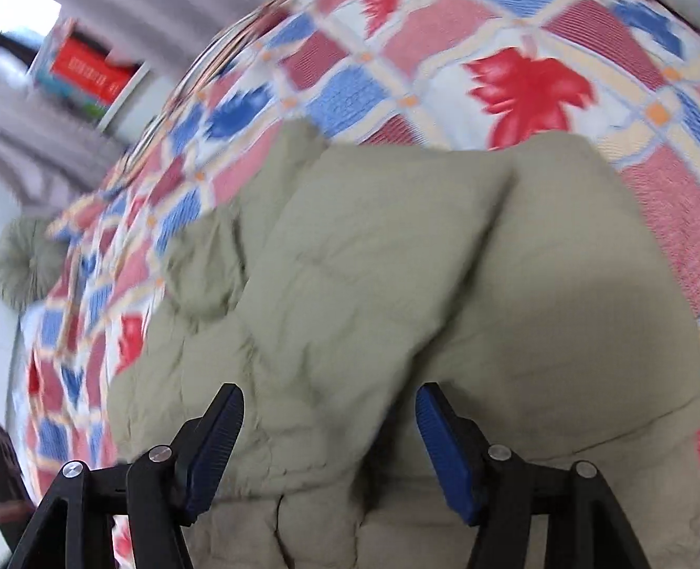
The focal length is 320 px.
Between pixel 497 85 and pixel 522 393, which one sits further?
pixel 497 85

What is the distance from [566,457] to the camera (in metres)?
0.101

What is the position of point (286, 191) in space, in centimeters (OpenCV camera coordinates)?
(-4.6, -6.9, 22.9)

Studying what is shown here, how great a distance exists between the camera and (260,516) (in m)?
0.178

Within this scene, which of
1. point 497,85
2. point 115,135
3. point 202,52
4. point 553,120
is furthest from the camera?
point 115,135

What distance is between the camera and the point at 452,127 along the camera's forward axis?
0.776 ft

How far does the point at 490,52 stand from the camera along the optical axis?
216 millimetres

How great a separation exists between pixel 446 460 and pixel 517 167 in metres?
0.140

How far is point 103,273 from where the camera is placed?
0.521 m

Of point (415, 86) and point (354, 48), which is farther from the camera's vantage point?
point (354, 48)

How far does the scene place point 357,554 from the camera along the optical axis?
0.448 feet

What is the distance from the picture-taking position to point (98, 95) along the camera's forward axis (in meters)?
0.755

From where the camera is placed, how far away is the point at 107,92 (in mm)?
762

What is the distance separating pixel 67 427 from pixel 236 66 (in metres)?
0.873

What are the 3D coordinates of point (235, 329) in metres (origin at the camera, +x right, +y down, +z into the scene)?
(-0.091, 0.035, 0.247)

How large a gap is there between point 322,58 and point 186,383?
17.27 inches

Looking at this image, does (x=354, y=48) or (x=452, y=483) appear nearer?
(x=452, y=483)

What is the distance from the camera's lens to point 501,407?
125mm

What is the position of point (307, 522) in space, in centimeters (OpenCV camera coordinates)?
(-2.4, 14.8, 16.1)

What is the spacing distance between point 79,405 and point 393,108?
769 mm

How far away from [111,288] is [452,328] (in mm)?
612

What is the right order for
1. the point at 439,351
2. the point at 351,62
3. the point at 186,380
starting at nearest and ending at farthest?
1. the point at 439,351
2. the point at 186,380
3. the point at 351,62

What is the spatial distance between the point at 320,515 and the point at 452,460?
0.428 feet
